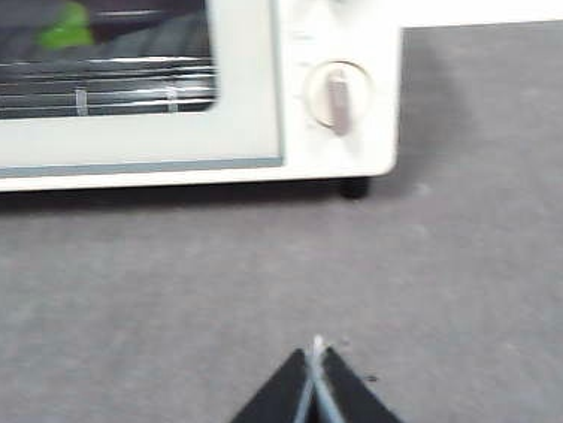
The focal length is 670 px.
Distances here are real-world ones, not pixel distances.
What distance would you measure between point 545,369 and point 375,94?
168 millimetres

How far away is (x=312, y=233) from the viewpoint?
1.295ft

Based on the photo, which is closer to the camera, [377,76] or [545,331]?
[545,331]

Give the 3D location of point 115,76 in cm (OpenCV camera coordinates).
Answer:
(-9.6, -7.8, 40.1)

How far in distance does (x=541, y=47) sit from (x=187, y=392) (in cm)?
52.9

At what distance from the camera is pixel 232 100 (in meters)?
0.376

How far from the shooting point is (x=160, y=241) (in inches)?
15.53

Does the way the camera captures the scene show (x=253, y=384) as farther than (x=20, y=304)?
No

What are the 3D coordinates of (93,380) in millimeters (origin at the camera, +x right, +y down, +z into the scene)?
(-83, 75, 302)

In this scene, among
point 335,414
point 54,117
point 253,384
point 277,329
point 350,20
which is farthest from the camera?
point 54,117

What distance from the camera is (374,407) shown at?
102mm

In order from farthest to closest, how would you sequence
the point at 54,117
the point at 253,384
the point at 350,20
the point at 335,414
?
the point at 54,117
the point at 350,20
the point at 253,384
the point at 335,414

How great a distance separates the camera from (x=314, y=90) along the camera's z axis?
1.205ft

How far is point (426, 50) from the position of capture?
667mm

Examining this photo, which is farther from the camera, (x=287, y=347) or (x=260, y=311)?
(x=260, y=311)

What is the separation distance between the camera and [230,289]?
35.3 centimetres

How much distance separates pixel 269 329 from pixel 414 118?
26.7 cm

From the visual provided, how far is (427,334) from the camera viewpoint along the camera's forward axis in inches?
12.40

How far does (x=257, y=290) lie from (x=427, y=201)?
0.439ft

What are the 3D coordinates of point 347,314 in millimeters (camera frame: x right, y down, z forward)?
(33, 51, 330)

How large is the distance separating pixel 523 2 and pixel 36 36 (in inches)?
20.75

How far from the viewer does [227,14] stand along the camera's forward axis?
351mm

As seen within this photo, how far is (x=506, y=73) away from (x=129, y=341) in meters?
0.433
